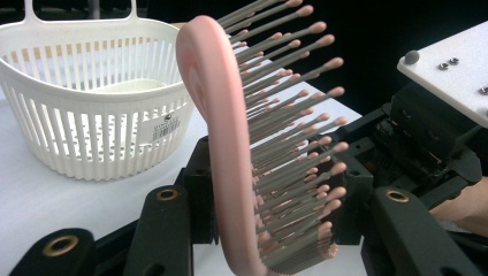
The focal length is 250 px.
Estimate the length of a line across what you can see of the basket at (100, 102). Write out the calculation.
Physical size: about 14.3 cm
Edges: (96, 20), (96, 179)
Size in the image = 179 - 20 = 159 px
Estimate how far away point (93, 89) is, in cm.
26.4
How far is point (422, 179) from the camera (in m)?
0.151
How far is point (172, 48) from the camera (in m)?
0.280
